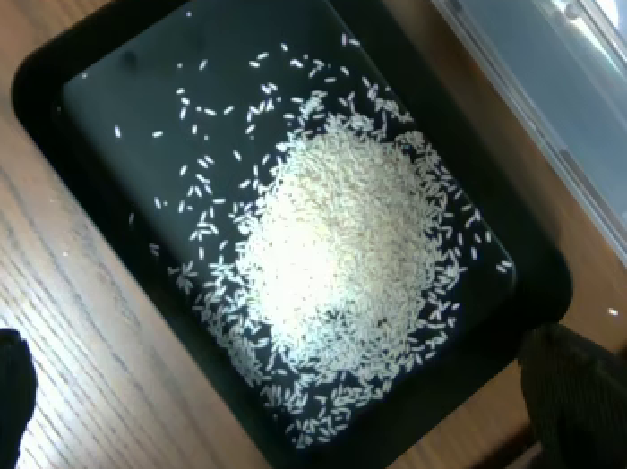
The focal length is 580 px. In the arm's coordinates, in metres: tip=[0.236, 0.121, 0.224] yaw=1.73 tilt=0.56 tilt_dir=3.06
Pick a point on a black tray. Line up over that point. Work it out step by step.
Black tray: at (310, 6)
Going straight down, the gripper lands at: (209, 248)
Gap right in the image ≈ 0.055 m
Gap up in the image ≈ 0.139 m
Image right, in the arm's axes = (cos(yaw), sin(yaw)) = (cos(1.73), sin(1.73)) = (-0.159, 0.987)
Image up, in the arm's axes = (-sin(yaw), cos(yaw)) = (-0.987, -0.159)
Move = gap right × image right + gap up × image up = 0.055 × (-0.159, 0.987) + 0.139 × (-0.987, -0.159) = (-0.146, 0.032) m
Goal = tip + move = (0.236, 0.121) + (-0.146, 0.032) = (0.090, 0.153) m
Length of the move = √((-0.146)² + 0.032²) = 0.149 m
Already lined up (within 0.02 m)? 0.149 ≥ 0.02, so no
